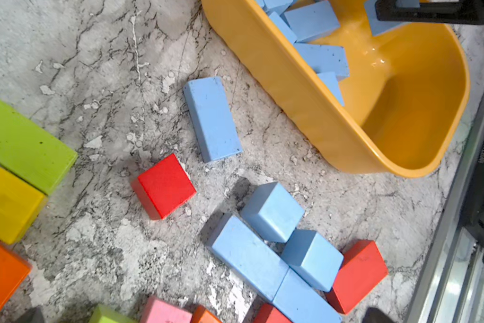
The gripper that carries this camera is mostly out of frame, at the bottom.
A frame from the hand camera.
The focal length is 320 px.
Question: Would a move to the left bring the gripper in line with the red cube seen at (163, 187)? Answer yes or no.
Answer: Yes

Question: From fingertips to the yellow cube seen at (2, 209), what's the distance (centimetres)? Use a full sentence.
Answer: Right now, the yellow cube seen at (2, 209) is 12.5 cm from the gripper tips.

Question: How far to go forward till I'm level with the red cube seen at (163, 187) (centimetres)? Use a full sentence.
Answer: Projected onto the approach axis, the distance from the fingertips to the red cube seen at (163, 187) comes to 10.3 cm.

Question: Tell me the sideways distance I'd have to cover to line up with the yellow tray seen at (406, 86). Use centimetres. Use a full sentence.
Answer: To line the gripper up with the yellow tray, it needs to move 21.2 cm right.

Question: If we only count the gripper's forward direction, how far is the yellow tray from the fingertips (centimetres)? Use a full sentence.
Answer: The forward offset of the yellow tray from the gripper's fingertips along the gripper's pointing direction is 24.8 cm.

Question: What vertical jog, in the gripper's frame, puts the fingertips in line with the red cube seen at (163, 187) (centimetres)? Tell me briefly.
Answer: Shift 2.5 cm down.

